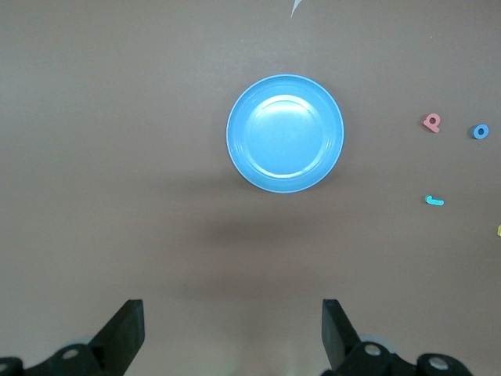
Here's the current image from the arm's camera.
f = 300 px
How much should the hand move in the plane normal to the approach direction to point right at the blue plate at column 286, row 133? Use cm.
It's 7cm to the right and 13cm up.
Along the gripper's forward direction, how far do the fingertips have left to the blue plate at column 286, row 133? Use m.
0.38m ahead.
